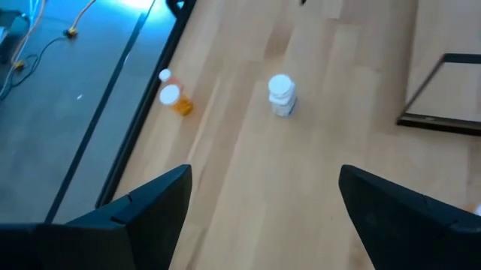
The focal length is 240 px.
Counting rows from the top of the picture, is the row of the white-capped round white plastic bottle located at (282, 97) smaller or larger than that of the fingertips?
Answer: Smaller.
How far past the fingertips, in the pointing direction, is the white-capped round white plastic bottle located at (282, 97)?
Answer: 32.1 centimetres.
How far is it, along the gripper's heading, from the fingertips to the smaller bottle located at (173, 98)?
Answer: 39.1 centimetres.
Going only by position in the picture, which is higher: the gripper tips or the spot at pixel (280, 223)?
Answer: The gripper tips.
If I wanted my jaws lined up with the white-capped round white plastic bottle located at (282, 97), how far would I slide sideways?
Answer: 5.8 centimetres to the right.
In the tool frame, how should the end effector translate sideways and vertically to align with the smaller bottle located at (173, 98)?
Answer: 15.2 centimetres to the left, then 3.8 centimetres down.
